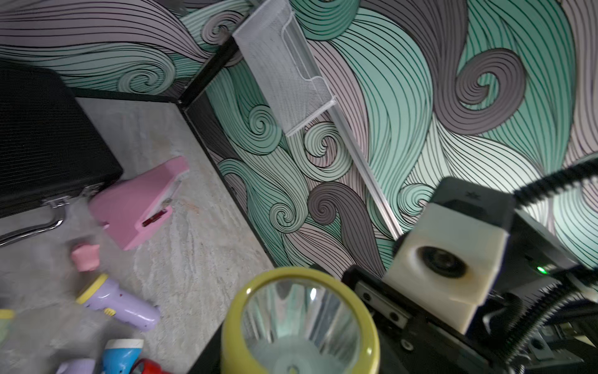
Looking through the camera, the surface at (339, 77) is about 56.0 cm away.
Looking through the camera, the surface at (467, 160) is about 51.9 cm away.
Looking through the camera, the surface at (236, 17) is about 55.9 cm away.
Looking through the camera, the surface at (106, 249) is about 38.4 cm away.
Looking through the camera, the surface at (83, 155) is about 35.8 cm away.
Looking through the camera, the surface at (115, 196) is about 36.2 cm away.
